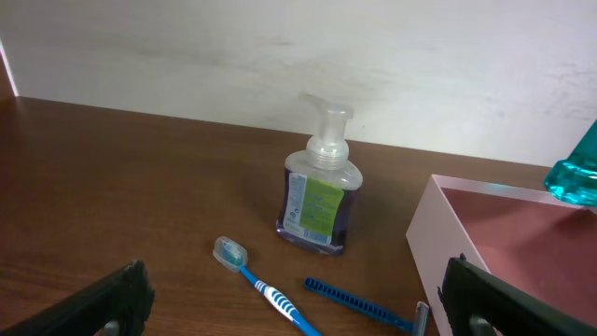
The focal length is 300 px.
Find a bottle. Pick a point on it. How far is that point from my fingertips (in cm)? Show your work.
Where the fingertips would meet: pixel (296, 275), depth: about 9.5 cm
Bottle: pixel (324, 178), depth: about 29.1 cm
Forward = object depth - fingertip depth = 29.1 - 9.5 = 19.6 cm
Right of the fingertips: about 2.4 cm
Down from the fingertips: about -2.4 cm
Total distance = sqrt(forward^2 + right^2 + down^2) = sqrt(19.6^2 + 2.4^2 + (-2.4)^2) = 19.9 cm
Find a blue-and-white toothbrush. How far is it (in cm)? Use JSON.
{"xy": [229, 251], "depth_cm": 30.1}
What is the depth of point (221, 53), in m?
0.556
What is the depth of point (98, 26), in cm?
53.6
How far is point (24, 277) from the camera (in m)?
0.267
